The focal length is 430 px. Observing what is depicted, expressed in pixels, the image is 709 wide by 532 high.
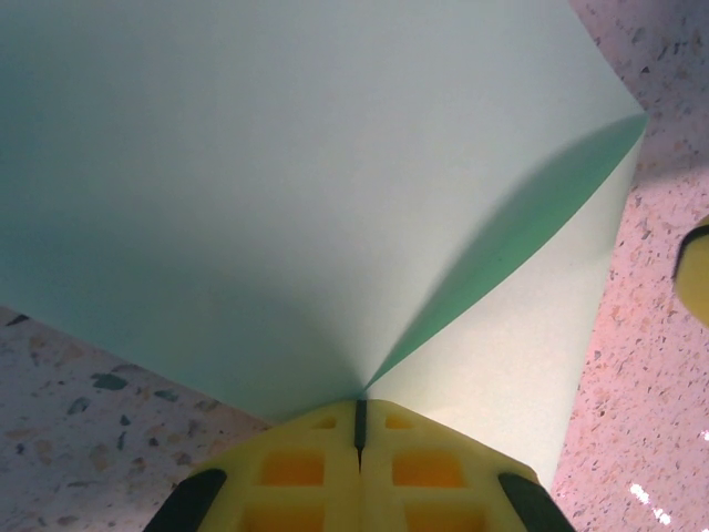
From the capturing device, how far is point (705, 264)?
77 mm

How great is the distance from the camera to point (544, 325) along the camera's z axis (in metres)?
0.107

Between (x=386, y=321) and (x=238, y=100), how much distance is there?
0.049m

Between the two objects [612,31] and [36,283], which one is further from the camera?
[612,31]

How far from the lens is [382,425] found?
0.253 ft

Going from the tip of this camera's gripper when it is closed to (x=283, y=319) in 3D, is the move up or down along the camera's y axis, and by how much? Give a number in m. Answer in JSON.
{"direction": "up", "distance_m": 0.024}

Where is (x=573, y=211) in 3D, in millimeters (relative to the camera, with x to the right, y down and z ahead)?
(51, -13, 99)

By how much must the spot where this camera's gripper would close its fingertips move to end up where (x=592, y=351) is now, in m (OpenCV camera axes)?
(0.067, -0.009, 0.029)

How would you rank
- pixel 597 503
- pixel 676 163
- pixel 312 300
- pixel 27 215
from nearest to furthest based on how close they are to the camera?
pixel 27 215 < pixel 312 300 < pixel 676 163 < pixel 597 503

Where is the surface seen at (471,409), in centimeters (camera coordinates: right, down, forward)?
(2.9, 3.6, 10.6)

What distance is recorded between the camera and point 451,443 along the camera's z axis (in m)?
0.070

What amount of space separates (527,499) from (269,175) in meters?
0.059

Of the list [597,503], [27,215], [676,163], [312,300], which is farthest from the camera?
[597,503]

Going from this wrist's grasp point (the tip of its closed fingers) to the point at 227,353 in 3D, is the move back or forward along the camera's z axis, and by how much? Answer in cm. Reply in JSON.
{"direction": "back", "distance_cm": 1.7}

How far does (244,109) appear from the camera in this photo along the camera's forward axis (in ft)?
0.210

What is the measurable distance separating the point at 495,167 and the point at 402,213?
0.022 m

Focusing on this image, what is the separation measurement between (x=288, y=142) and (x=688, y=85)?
3.89 inches

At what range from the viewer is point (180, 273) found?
6.8cm

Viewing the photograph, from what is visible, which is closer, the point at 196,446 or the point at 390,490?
the point at 390,490

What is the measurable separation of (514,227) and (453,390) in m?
0.040

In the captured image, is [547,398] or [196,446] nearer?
[196,446]

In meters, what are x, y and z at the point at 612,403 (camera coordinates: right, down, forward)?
(0.083, 0.044, 0.137)

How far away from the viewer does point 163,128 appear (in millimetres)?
61

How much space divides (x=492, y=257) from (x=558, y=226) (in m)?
0.019

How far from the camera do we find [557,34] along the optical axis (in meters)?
0.082

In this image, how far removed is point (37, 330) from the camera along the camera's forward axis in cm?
6.3

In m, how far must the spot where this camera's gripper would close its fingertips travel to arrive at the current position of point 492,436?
0.042
